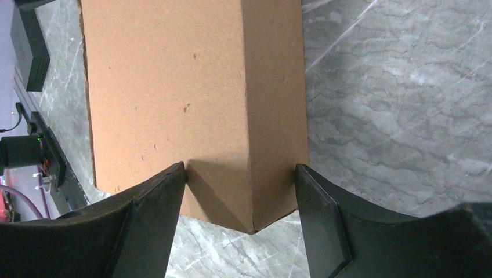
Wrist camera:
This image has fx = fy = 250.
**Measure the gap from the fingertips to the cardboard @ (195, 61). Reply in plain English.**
The gap between the jaw tips and the cardboard is about 66 mm.

